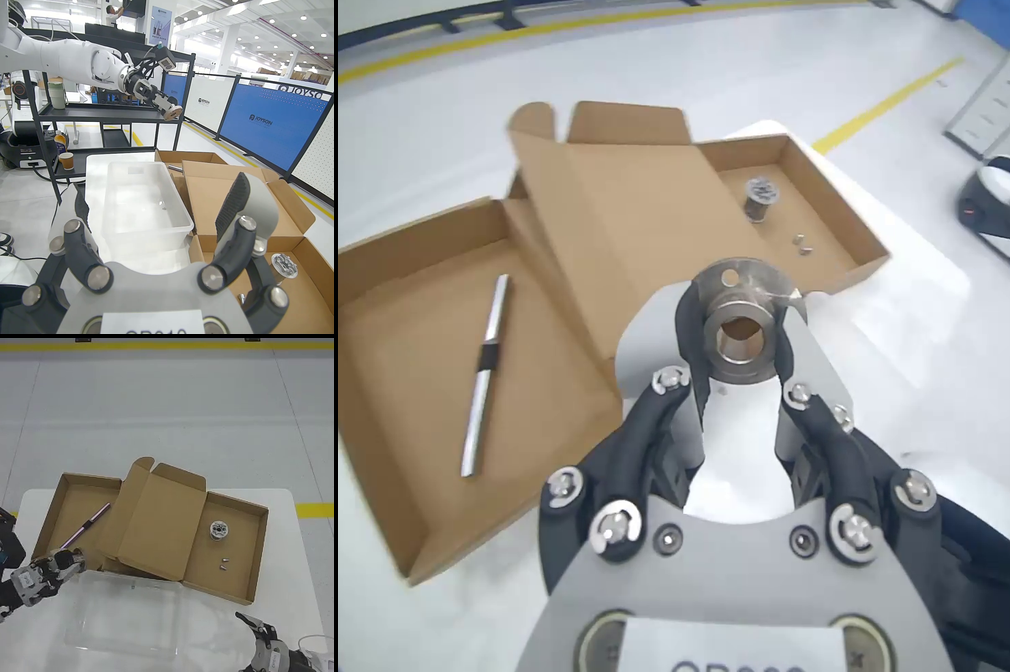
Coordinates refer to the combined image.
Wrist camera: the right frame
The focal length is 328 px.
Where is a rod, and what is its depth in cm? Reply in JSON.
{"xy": [486, 375], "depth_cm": 35.1}
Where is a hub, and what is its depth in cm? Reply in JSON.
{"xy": [758, 197], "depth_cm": 53.4}
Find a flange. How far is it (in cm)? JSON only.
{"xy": [744, 280], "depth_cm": 13.3}
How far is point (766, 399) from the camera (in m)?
0.456
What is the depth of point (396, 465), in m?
0.290
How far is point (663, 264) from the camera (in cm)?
38.8
